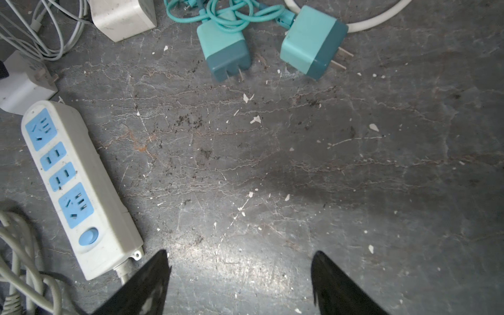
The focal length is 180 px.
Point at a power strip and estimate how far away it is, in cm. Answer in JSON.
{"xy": [95, 218], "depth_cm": 17.7}
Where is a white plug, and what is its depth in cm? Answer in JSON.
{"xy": [123, 19], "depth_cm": 18.7}
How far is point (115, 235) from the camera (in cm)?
17.4
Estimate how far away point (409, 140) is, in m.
0.161
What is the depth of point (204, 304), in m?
0.184
